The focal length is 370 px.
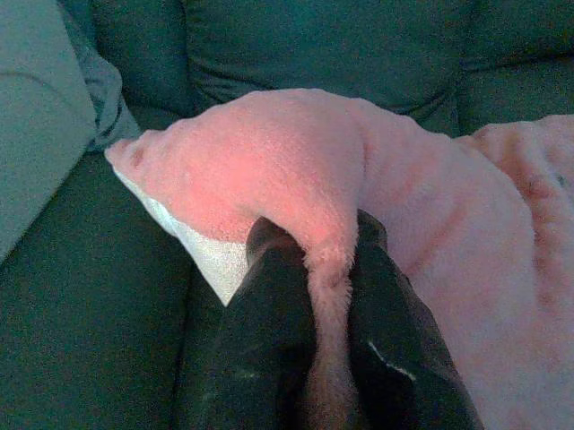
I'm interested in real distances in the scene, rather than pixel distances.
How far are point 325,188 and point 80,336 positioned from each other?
312mm

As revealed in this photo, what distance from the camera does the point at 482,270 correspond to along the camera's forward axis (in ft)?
0.358

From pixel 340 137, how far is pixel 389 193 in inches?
1.07

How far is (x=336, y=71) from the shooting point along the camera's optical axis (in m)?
0.566

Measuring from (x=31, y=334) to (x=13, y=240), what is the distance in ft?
0.305

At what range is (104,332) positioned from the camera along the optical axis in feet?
1.044

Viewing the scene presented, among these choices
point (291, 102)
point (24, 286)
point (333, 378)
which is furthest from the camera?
point (24, 286)

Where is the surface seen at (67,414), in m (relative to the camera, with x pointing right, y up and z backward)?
(-0.163, -0.146, -0.266)

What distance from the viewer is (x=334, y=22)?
1.757 feet

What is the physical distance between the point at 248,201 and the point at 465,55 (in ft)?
2.299

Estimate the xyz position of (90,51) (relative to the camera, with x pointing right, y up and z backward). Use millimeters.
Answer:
(-280, 230, -507)

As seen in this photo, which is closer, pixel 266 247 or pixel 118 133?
pixel 266 247

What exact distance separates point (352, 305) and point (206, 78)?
23.16 inches

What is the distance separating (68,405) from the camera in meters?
0.269

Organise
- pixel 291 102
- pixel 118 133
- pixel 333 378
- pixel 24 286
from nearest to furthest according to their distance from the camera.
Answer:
1. pixel 333 378
2. pixel 291 102
3. pixel 24 286
4. pixel 118 133

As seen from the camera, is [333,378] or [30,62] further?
[30,62]

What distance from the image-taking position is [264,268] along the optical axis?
6.6 cm

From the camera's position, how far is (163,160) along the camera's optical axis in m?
0.134

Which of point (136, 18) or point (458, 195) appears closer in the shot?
point (458, 195)

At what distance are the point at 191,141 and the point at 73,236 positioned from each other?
321mm

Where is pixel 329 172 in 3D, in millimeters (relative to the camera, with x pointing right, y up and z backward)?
(9, 10, -82)

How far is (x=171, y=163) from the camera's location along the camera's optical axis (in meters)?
0.125

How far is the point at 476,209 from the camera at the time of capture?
122 millimetres
